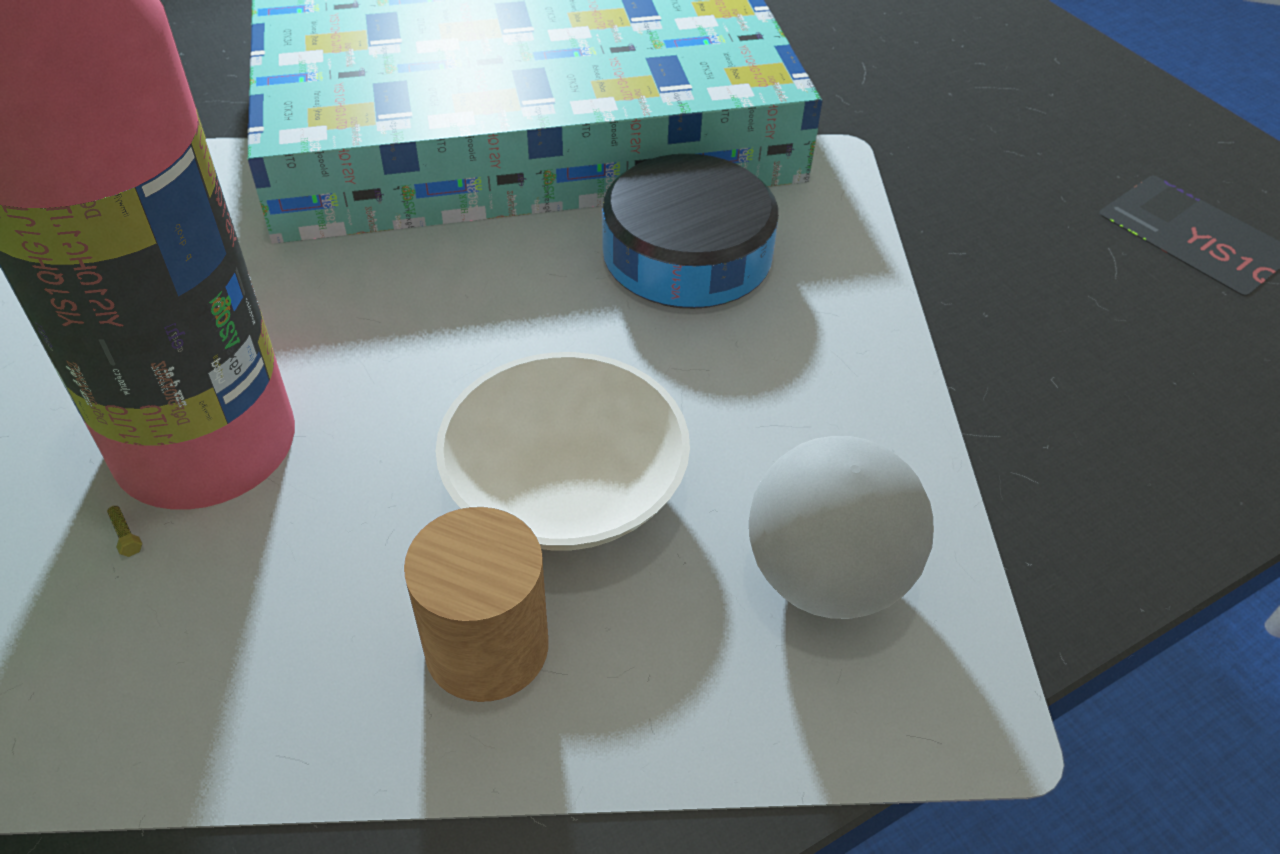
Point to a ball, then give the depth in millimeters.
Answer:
(841, 527), 369 millimeters

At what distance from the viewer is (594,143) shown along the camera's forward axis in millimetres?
547

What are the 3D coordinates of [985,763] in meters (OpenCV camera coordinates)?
(0.119, 0.116, 0.378)

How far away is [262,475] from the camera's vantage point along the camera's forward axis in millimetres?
450

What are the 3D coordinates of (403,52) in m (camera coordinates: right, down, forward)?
(-0.125, -0.197, 0.578)

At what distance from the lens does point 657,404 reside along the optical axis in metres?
0.451

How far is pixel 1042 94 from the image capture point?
662 millimetres

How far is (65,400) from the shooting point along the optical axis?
18.84 inches

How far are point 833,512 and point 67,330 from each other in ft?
0.869

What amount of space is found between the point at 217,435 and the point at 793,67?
0.347 metres

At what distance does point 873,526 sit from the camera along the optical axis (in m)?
0.369

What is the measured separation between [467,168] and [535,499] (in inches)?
7.50

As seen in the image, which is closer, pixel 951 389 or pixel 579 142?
pixel 951 389

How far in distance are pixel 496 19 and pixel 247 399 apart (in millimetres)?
289

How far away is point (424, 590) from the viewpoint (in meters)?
0.355

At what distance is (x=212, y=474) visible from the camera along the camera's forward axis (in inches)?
16.96

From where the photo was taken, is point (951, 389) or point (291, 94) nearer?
point (951, 389)

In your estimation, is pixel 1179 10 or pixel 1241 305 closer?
pixel 1241 305

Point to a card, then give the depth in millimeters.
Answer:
(1197, 234), 575 millimeters
